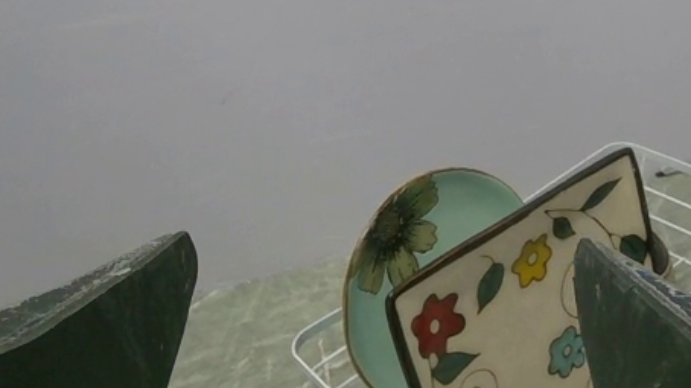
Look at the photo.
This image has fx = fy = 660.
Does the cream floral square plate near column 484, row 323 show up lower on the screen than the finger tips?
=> Yes.
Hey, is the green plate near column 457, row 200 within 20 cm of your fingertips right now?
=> No
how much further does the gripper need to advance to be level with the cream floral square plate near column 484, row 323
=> 10.2 cm more.
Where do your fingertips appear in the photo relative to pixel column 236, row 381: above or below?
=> In the photo, the fingertips are above pixel column 236, row 381.
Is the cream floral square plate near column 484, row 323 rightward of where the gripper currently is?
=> Yes
